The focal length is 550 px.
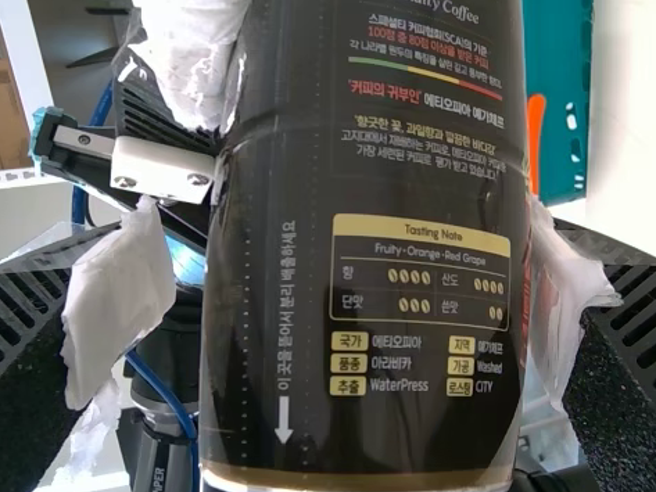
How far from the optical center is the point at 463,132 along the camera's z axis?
0.295 feet

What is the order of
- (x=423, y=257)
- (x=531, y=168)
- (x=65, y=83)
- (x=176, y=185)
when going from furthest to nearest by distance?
1. (x=65, y=83)
2. (x=531, y=168)
3. (x=176, y=185)
4. (x=423, y=257)

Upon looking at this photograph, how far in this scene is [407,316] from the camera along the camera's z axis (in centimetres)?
8.2

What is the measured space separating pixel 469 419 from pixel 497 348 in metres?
0.012

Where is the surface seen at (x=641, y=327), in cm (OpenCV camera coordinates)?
(4.6, 1.2, 7.6)

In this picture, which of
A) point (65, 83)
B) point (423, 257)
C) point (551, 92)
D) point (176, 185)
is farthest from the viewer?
point (65, 83)

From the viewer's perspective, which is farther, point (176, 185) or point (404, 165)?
point (176, 185)

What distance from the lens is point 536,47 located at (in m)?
0.439

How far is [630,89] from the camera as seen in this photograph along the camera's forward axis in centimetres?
40.9

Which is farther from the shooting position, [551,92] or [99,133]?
[551,92]

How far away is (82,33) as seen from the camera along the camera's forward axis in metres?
1.293

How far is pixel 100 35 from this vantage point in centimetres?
140.6

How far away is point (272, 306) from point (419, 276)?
0.90 inches

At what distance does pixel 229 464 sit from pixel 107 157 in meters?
0.166

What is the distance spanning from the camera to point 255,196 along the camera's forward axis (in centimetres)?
8.9

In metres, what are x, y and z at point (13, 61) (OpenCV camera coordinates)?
(-0.557, -0.327, 0.990)

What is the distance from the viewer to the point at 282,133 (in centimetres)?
8.8

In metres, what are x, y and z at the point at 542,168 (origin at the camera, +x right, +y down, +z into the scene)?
(0.195, -0.070, 0.480)

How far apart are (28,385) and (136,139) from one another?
5.22 inches

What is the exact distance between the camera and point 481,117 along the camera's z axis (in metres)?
0.092

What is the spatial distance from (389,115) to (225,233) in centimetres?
3.3

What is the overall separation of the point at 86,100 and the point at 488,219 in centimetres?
136.0
